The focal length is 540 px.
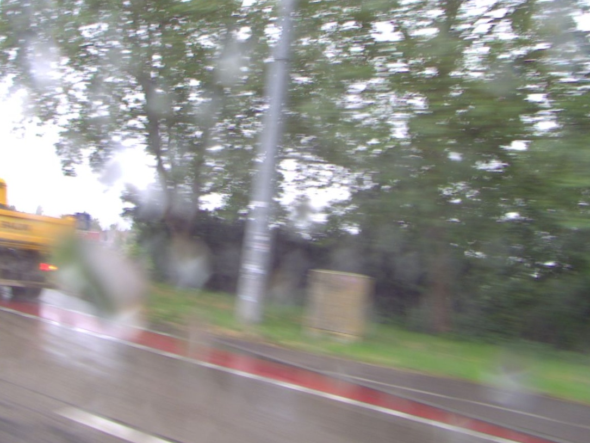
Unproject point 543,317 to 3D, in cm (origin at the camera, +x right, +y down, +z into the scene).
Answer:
(690, 261, 1561)

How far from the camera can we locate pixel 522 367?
10405 mm

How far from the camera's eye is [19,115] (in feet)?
79.3

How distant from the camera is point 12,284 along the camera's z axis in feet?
36.0

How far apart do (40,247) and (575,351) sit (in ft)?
47.2

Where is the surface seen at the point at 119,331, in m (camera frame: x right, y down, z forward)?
(-3.33, 2.00, 9.80)

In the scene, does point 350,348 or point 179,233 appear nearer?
point 350,348

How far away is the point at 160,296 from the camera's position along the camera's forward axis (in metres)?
15.1

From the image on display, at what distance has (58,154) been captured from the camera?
2010cm

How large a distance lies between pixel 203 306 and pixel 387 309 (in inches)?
267

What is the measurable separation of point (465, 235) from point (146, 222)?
17.1m

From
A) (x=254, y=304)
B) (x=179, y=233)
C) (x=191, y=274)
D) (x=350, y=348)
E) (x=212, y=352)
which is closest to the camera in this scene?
(x=212, y=352)

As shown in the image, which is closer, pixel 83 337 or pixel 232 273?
pixel 83 337

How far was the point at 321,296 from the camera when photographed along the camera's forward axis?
11840 mm

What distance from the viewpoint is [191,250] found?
80.8 ft

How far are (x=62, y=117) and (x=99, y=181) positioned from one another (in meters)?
6.64

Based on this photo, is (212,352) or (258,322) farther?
(258,322)

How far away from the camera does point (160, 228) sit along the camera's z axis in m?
23.1

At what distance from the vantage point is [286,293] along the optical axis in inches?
729

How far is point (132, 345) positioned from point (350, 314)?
485cm

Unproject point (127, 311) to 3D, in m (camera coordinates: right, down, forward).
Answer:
(-4.26, 2.19, 13.21)

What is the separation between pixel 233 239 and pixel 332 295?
1029 centimetres

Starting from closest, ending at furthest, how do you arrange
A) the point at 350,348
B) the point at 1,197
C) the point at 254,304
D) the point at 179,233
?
the point at 350,348
the point at 254,304
the point at 1,197
the point at 179,233
